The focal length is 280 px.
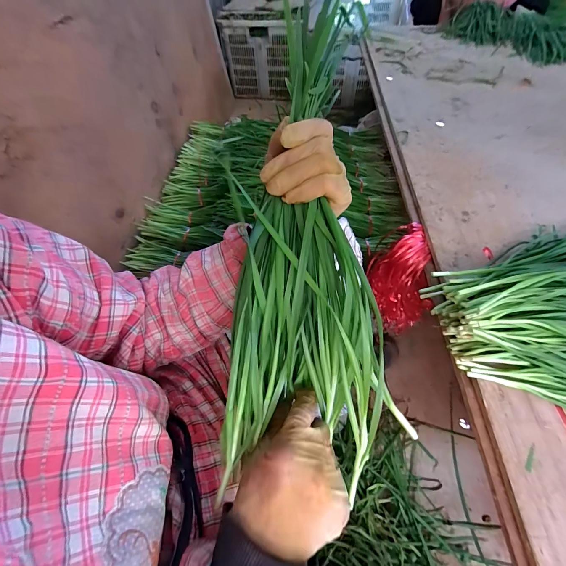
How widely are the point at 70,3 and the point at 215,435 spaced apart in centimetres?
82.2

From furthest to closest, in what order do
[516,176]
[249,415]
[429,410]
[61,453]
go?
[429,410]
[516,176]
[249,415]
[61,453]

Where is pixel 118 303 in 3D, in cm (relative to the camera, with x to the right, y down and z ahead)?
(-15.2, 1.9, 25.6)

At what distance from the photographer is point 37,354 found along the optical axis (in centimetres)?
16.1

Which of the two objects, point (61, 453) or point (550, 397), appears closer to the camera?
point (61, 453)

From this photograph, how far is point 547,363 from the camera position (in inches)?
14.64

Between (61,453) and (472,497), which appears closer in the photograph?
(61,453)

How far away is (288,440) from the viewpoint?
0.682 ft

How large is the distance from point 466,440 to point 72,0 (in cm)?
125.4

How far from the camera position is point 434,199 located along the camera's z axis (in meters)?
0.582

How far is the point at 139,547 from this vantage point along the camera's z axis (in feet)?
0.600

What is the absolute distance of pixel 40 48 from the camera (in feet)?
1.602

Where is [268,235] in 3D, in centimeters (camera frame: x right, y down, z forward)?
(-1.3, -4.1, 24.3)

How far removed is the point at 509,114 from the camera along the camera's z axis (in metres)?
0.760

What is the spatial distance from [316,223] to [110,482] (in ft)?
0.794

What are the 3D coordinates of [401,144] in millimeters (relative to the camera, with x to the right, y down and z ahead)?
(287, -339, 707)

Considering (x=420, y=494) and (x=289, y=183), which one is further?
(x=420, y=494)

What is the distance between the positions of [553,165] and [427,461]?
0.717m

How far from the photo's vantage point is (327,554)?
0.542 m

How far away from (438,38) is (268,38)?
2.507 feet

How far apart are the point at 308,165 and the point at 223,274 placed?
13.5 cm

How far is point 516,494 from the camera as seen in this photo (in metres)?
0.314

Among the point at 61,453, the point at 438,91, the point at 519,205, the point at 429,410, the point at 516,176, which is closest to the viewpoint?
the point at 61,453
